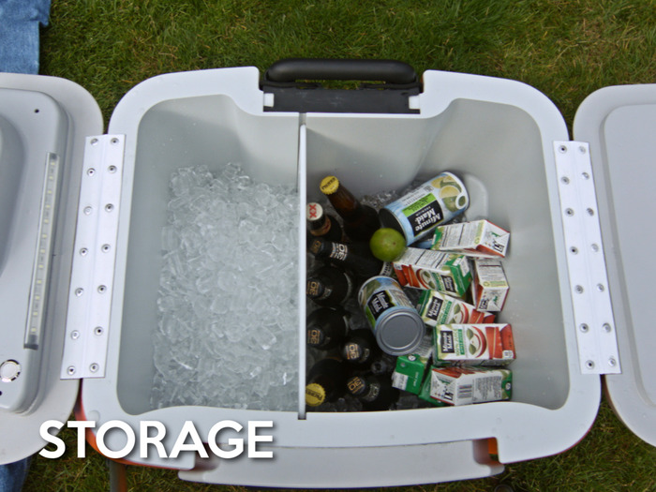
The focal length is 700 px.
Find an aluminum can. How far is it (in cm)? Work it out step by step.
Pixel: (426, 207)
Edge pixels: (383, 226), (464, 187)
Span in the image = √((464 - 383)² + (226 - 187)²) = 90 px
True span ≈ 11.5 cm
Depth = focal length · true span / span in the image = 700 · 11.5 / 90 = 89.4 cm
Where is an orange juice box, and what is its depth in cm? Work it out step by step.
Pixel: (469, 384)
Edge pixels: (430, 384), (512, 384)
Span in the image = 512 - 430 = 82 px
True span ≈ 9.4 cm
Depth = focal length · true span / span in the image = 700 · 9.4 / 82 = 80.2 cm
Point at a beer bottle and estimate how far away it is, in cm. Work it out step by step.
Pixel: (350, 258)
Edge pixels: (308, 243), (391, 272)
Span in the image = √((391 - 308)² + (272 - 243)²) = 88 px
True span ≈ 11.2 cm
Depth = focal length · true span / span in the image = 700 · 11.2 / 88 = 89.1 cm
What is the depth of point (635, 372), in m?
0.750
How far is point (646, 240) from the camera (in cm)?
77.8
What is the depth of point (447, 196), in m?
0.906
